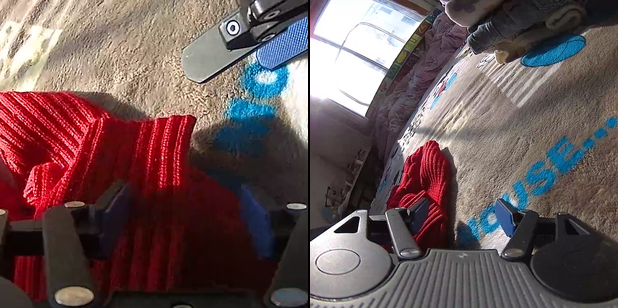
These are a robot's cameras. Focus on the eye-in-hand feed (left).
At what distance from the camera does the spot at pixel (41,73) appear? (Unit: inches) About 11.6 inches.
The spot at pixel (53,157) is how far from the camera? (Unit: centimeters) Maybe 23.7 centimeters.
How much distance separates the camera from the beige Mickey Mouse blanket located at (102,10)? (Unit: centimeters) Somewhere near 28.4 centimeters.
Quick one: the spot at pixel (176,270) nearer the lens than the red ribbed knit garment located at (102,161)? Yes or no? Yes.
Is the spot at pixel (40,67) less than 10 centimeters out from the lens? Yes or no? No.
